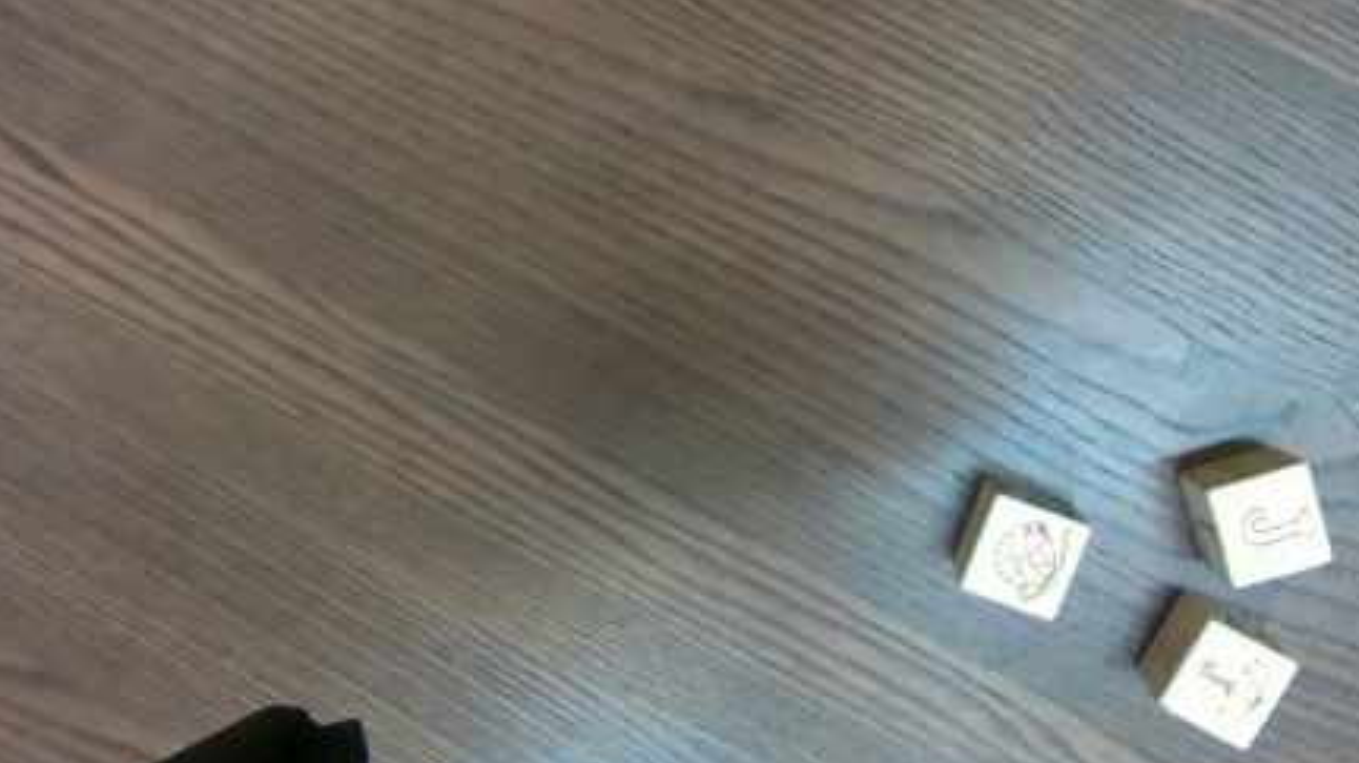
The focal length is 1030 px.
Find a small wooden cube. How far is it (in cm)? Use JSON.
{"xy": [1250, 490], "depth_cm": 28.9}
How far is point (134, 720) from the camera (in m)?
0.349
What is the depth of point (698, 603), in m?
0.332
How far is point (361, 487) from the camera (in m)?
0.334
